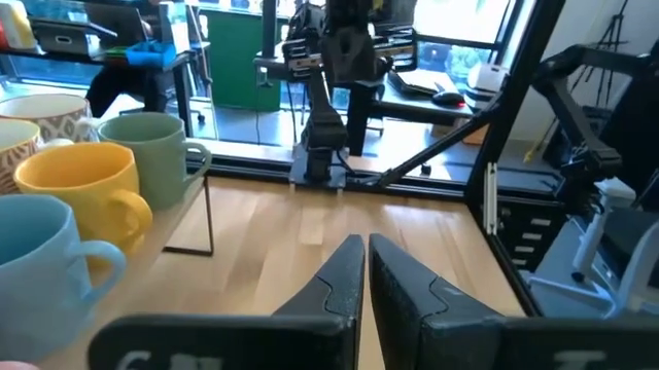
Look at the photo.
**Which is more close to camera, point column 63, row 53 or point column 272, row 47?**
Point column 272, row 47, by the look of it.

**Quick one: depth of point column 273, row 302?**
It's 0.49 m away.

**Depth order question: does point column 569, row 283 come after point column 73, row 124 going away from the camera? True or false?**
True

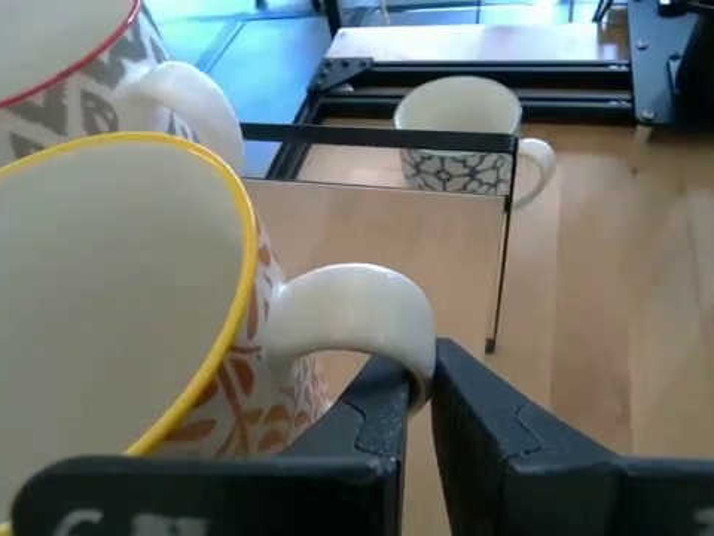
**Which is more close to camera, point column 402, row 347 or point column 711, row 364?**
Point column 402, row 347, by the look of it.

**Quick one: depth of point column 415, row 305?**
It's 0.09 m away.

**Depth order question: does point column 539, row 414 come after point column 29, row 350 going away from the camera? True or false?**
False

